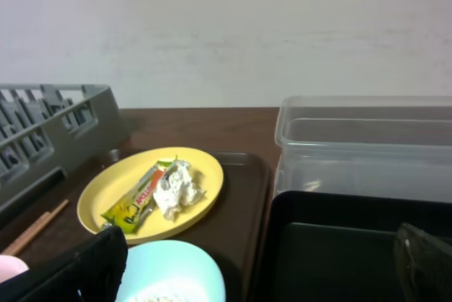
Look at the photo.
Query: If the camera pans right, will the black tray at x=328, y=263 drift toward the middle of the frame?
Result: yes
Query: If someone blew on the pale yellow plate at x=116, y=179 from the side facing the middle of the photo, which way would it drift in the image, left or right?
Result: left
